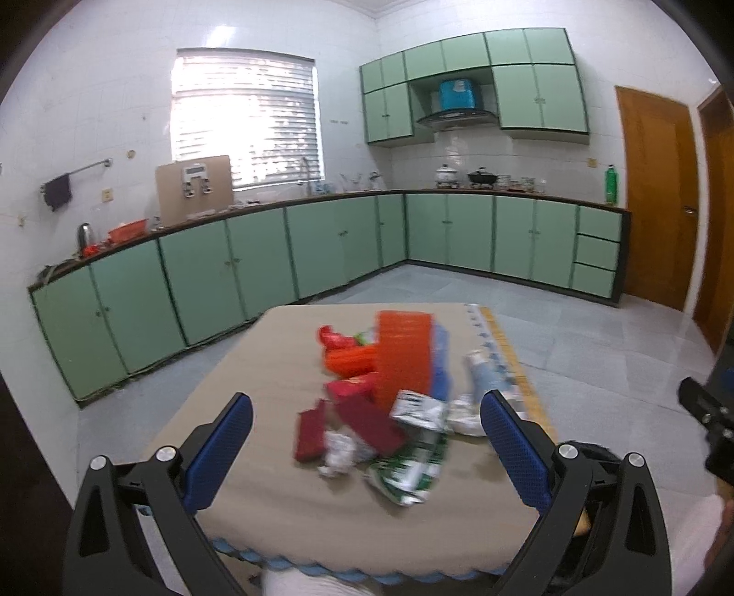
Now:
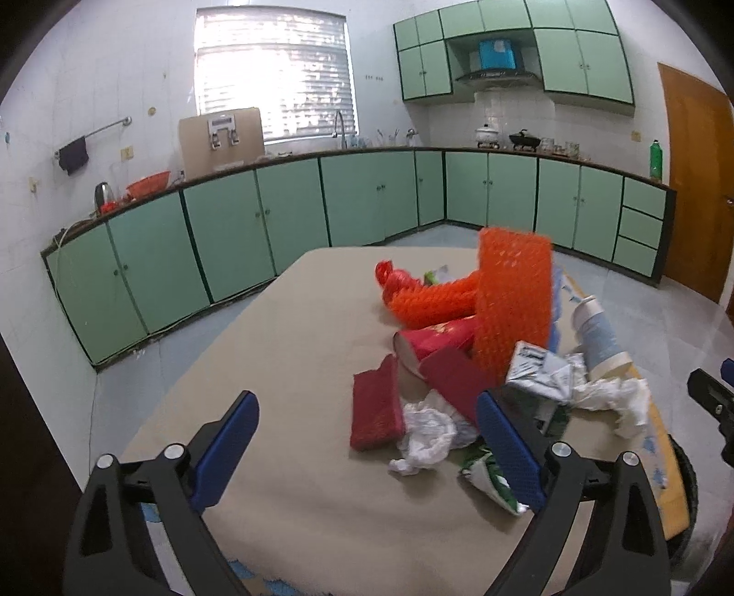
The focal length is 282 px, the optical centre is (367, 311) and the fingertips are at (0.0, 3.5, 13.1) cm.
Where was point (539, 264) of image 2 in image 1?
[420, 335]
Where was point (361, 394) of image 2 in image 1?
[302, 425]
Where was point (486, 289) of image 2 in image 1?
[381, 355]
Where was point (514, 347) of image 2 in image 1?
[397, 394]
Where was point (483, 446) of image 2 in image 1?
[380, 459]
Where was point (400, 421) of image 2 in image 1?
[324, 442]
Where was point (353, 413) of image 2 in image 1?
[297, 437]
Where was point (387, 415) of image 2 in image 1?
[315, 438]
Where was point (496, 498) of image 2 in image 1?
[386, 493]
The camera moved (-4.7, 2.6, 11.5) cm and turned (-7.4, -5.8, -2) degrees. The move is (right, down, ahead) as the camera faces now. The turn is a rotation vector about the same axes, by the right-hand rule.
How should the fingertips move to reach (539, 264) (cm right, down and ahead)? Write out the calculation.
Same point in image 1: (420, 335)
Lens distortion: too large to triangulate
Depth by eye ≈ 19.5 cm
Right of the camera ≈ 13.9 cm
Down from the camera ≈ -3.9 cm
Offset = (right, down, depth) - fingertips = (13.9, -3.9, 19.5) - (0.0, 3.5, 13.1) = (13.9, -7.4, 6.4) cm
If I closed now, would that point be between the fingertips? no
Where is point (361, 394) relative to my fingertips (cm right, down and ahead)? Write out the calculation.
Same point in image 1: (302, 425)
Lens distortion: too large to triangulate
Depth by eye ≈ 23.5 cm
Right of the camera ≈ -0.6 cm
Down from the camera ≈ 7.1 cm
Offset = (right, down, depth) - fingertips = (-0.6, 7.1, 23.5) - (0.0, 3.5, 13.1) = (-0.6, 3.6, 10.4) cm
If I closed now, would that point be between the fingertips? no
